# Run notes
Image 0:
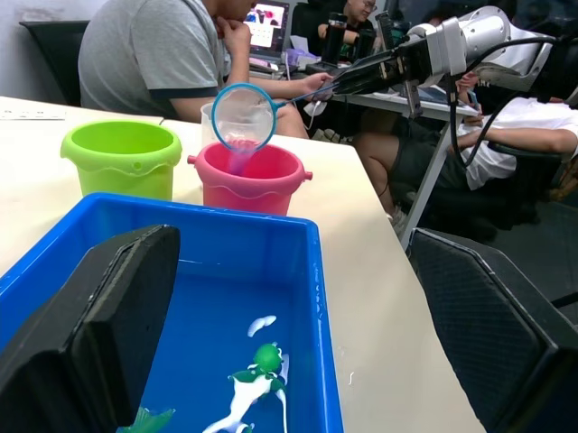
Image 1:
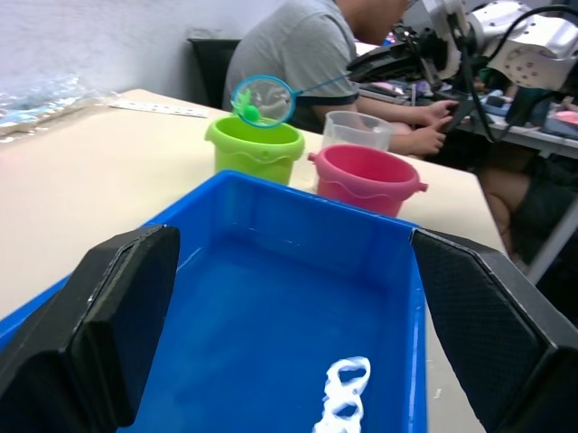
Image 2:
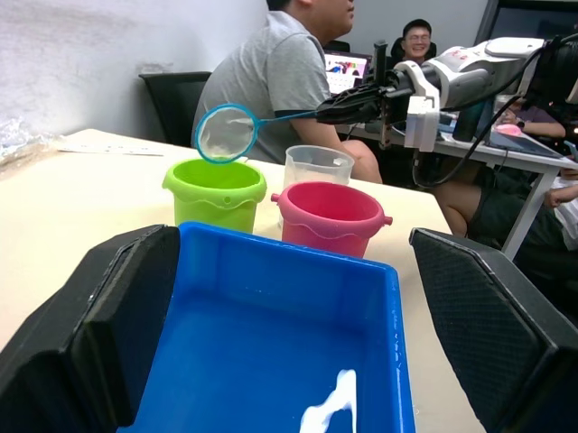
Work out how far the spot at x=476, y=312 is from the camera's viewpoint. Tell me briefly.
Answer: Roughly 7.0 centimetres from the viewpoint.
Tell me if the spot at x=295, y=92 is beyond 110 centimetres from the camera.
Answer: no
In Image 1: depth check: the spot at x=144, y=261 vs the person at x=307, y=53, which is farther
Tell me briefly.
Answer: The person at x=307, y=53 lies farther out.
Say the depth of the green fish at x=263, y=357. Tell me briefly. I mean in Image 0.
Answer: Around 26.0 centimetres.
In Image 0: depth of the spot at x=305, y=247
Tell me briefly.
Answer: The depth is 28.7 centimetres.
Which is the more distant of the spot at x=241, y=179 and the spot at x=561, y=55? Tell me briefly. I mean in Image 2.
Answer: Looks like the spot at x=241, y=179.
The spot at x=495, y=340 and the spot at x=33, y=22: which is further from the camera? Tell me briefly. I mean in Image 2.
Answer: It's the spot at x=33, y=22.
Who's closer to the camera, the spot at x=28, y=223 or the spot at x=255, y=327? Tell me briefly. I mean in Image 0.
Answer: I'd say the spot at x=255, y=327.
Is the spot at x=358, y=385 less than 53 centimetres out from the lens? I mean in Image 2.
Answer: yes
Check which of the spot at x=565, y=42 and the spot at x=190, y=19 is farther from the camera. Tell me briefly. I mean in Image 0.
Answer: The spot at x=190, y=19, I'd say.
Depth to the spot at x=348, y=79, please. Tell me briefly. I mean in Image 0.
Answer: About 38.2 centimetres.
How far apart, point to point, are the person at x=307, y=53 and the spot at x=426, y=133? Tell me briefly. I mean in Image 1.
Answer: Roughly 36.1 centimetres.
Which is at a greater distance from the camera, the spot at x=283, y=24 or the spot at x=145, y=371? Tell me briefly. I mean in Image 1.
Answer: The spot at x=283, y=24 is farther.
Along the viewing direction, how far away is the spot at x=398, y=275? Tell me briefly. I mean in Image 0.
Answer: The spot at x=398, y=275 sits about 41.2 centimetres away.
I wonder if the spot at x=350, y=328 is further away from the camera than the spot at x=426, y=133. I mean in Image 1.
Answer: no
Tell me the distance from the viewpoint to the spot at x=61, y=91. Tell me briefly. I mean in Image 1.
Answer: Estimated at 68.8 centimetres.
